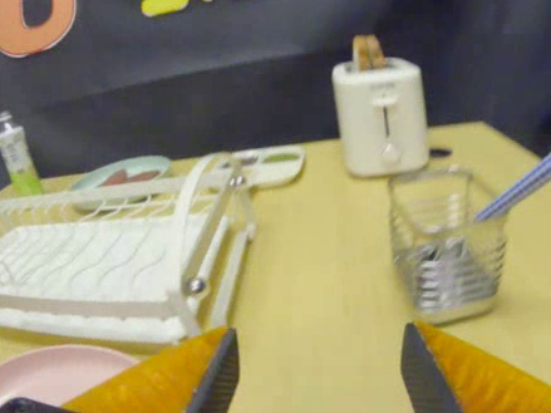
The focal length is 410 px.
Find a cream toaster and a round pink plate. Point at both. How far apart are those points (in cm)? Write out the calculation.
Cream toaster: pixel (379, 116), depth ≈ 53.3 cm
Round pink plate: pixel (43, 378), depth ≈ 21.3 cm
Gap in the image plane ≈ 39.7 cm
Depth gap = 53.3 - 21.3 = 32.0 cm
Straight-line distance = √(gap in the image plane² + depth gap²) = √(39.7² + 32.0²) = 51.0 cm
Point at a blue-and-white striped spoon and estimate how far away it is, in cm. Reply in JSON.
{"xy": [527, 183], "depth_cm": 21.7}
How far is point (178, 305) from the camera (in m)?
0.246
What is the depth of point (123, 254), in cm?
41.5
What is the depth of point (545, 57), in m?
0.807
